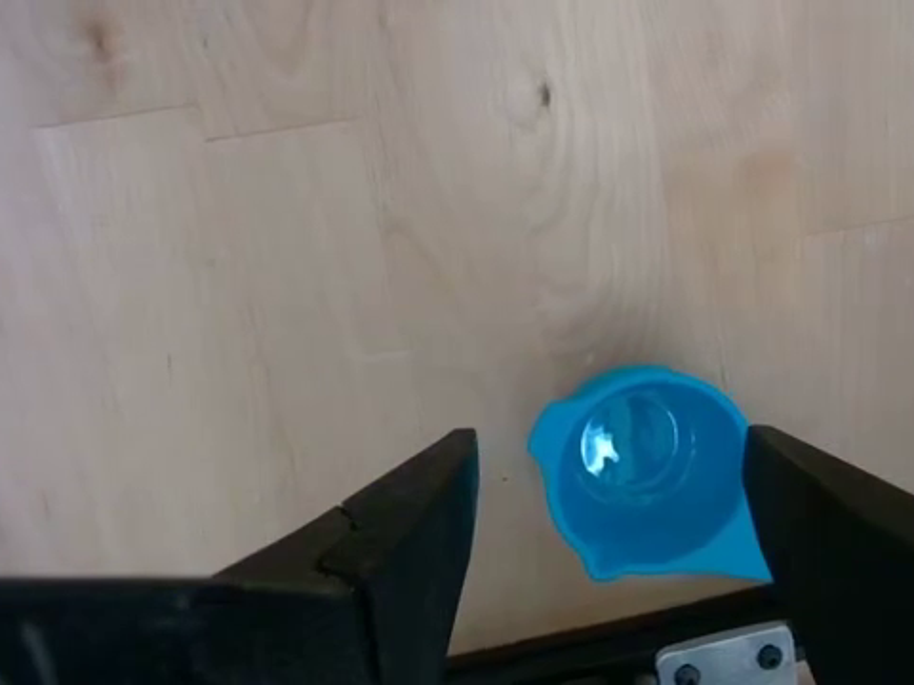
1. How far is it from the fingertips to the light blue cup @ column 642, row 467? Tell me briefly.
About 11.5 cm straight-line.
